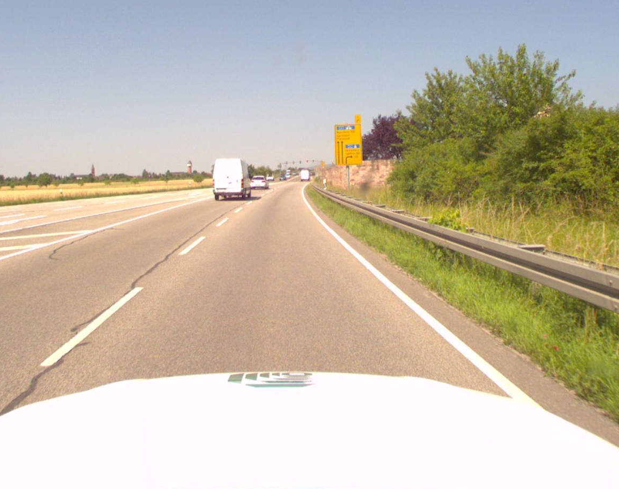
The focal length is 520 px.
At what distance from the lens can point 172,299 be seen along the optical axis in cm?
670

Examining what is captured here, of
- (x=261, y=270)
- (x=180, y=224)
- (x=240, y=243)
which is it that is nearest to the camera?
(x=261, y=270)

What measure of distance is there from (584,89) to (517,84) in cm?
228

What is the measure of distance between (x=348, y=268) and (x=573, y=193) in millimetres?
8220

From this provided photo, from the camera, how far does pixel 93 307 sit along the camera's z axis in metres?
6.07

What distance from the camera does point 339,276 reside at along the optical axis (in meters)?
8.08

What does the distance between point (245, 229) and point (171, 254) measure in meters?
4.80

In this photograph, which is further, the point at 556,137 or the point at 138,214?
the point at 138,214

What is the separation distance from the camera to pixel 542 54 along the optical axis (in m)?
19.5

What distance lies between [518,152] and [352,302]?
10160 mm

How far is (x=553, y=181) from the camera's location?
14.7 meters

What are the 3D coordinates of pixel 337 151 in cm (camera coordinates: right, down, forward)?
(186, -663, 3688)

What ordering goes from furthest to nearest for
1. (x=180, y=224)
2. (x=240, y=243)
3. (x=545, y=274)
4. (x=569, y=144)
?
(x=180, y=224)
(x=569, y=144)
(x=240, y=243)
(x=545, y=274)

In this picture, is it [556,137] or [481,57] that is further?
[481,57]

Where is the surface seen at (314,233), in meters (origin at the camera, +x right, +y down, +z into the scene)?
(0.05, -0.32, 13.94)

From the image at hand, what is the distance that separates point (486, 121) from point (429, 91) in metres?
9.71

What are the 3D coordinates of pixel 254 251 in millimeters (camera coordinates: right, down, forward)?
(-1168, 123, 10709)

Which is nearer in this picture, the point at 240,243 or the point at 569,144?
the point at 240,243

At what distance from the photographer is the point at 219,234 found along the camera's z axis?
1396cm

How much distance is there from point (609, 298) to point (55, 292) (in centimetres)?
630

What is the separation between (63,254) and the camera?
10158 mm

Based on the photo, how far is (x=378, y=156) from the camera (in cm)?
4620

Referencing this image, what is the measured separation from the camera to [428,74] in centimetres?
2965
